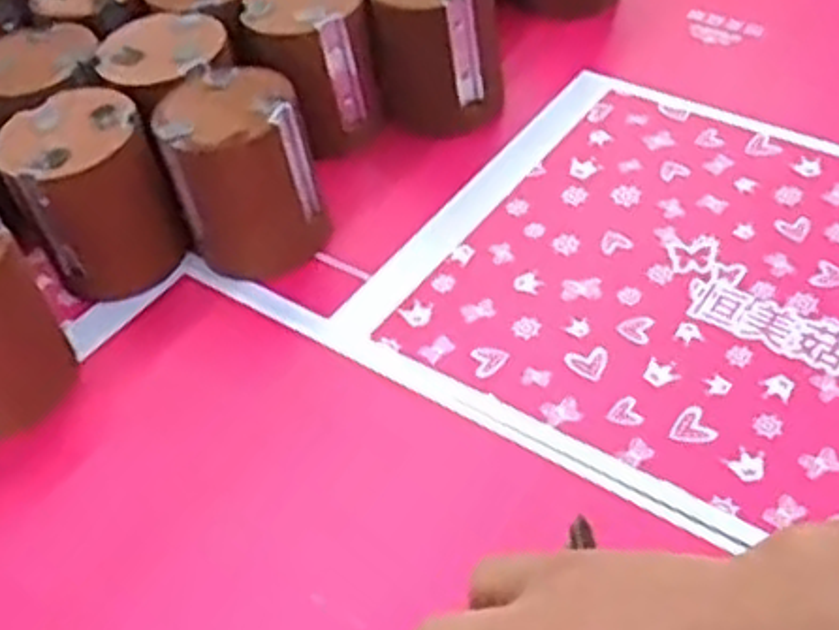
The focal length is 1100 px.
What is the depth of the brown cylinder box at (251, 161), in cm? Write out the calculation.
Edges: (206, 71), (281, 276)
True size ≈ 12.9 cm
Size in the image = √((281 − 206)² + (276 − 71)²) = 218 px
Distance = focal length × true size ÷ size in the image = 1100 × 12.9 ÷ 218 = 65.1 cm
